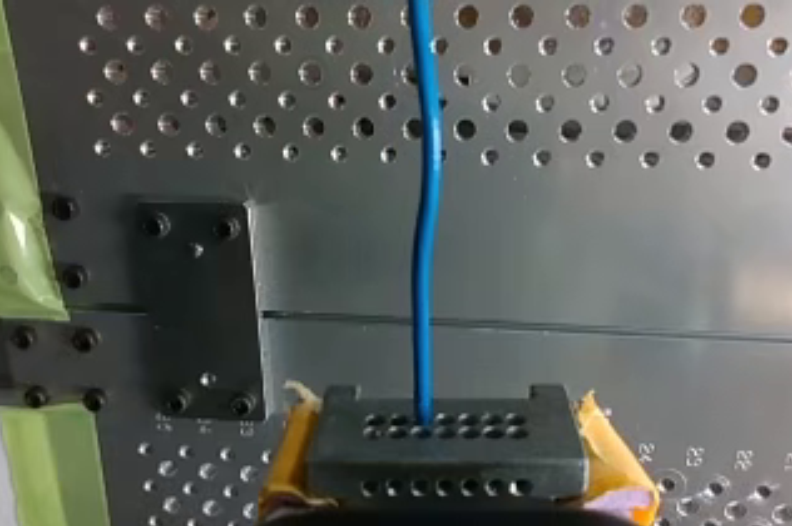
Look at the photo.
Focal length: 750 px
How long is the bolted black plate located at (191, 236)? Reply in plain English.
Answer: 4 inches or so.
